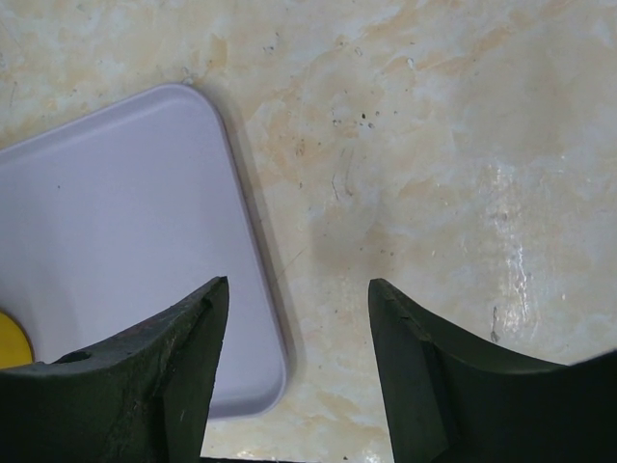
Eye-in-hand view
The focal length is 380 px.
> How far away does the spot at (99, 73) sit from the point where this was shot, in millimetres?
About 257 millimetres from the camera.
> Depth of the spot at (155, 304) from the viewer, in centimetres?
Somewhere near 26.7 centimetres.
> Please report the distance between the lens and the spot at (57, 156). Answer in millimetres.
It's 272 millimetres away.
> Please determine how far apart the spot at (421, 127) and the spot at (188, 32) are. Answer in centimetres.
About 15.7 centimetres.
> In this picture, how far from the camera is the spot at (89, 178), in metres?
It's about 0.267 metres away.
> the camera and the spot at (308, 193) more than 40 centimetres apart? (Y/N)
N
